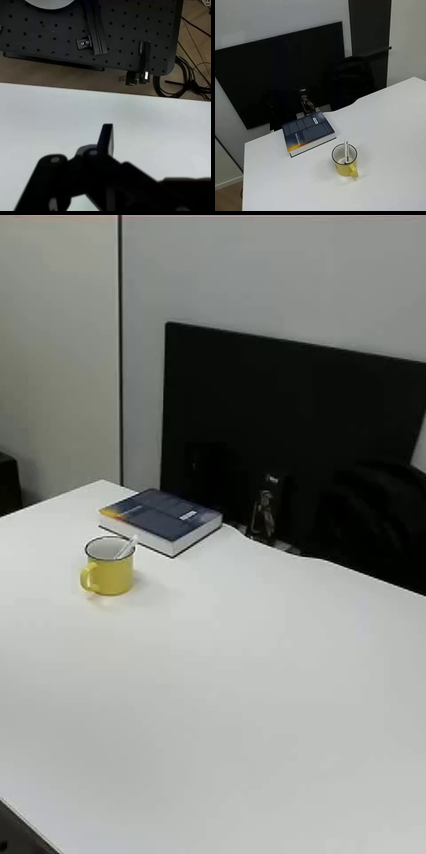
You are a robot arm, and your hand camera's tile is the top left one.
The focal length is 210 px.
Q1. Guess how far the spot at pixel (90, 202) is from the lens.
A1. about 787 mm

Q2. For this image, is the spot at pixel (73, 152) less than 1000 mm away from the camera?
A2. yep

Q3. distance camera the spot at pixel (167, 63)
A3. about 551 mm

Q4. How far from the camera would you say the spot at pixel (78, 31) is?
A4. about 507 mm

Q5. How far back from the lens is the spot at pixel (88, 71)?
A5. about 1506 mm

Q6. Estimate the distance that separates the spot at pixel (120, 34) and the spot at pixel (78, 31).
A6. about 99 mm

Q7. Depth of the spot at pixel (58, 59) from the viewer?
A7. about 510 mm

